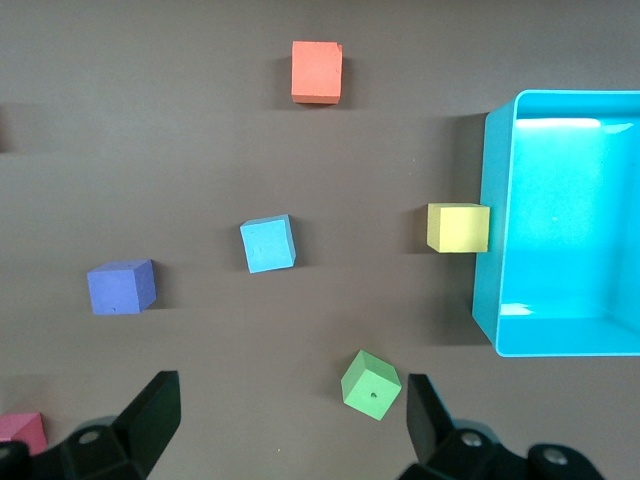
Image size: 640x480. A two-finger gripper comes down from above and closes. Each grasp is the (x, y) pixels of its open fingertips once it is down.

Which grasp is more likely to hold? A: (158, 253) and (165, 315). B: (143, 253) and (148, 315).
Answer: B

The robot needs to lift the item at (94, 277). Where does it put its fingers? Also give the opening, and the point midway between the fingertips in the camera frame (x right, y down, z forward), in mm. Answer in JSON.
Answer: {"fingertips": [[121, 254], [127, 316]], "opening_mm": 88, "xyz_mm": [-273, 61, 531]}

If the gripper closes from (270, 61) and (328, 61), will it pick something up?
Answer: No

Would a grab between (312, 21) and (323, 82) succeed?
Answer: No

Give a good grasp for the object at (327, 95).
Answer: [[286, 74], [348, 76]]

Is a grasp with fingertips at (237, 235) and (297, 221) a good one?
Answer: Yes

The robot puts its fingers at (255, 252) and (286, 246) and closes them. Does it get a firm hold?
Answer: No

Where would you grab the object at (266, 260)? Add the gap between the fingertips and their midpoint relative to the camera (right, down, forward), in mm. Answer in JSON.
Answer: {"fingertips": [[241, 246], [298, 237]], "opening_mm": 78, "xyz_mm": [-71, 1, 523]}

